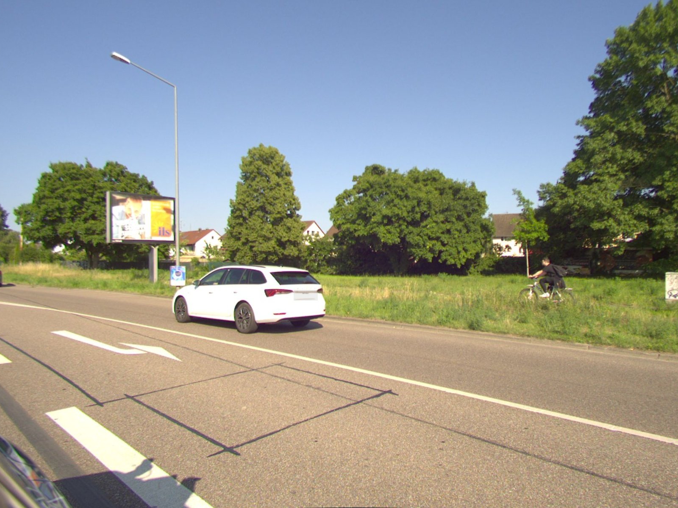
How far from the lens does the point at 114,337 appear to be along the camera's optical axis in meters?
8.81

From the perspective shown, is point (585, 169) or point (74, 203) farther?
point (74, 203)

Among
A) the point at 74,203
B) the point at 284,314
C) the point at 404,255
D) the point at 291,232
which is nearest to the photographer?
the point at 284,314

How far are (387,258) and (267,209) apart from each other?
588 inches

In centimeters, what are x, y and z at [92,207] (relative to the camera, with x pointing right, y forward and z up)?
(-3079, 5434, 564)

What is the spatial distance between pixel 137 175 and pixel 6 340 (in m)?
57.8

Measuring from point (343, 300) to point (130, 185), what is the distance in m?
58.6

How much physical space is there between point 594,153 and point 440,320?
93.7 feet

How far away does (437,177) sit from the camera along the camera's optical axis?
38.0 meters

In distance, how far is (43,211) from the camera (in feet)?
171

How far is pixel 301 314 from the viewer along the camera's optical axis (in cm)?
795

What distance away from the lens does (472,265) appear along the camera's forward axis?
45.1 m

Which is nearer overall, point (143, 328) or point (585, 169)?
point (143, 328)

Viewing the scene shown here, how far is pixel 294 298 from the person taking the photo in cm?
809

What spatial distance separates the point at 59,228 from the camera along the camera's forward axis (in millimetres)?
53960

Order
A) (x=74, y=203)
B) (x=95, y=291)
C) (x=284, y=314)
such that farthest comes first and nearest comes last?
(x=74, y=203) > (x=95, y=291) > (x=284, y=314)

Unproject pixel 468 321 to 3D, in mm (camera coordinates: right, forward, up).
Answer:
(2953, 9493, -1496)

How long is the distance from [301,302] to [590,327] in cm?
604

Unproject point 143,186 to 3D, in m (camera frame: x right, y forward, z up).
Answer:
(-27.40, 60.73, 9.33)

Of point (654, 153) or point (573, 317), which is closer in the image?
point (573, 317)

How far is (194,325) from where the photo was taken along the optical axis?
34.8 ft

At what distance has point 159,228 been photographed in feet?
85.6

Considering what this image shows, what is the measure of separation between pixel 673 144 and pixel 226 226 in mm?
41690
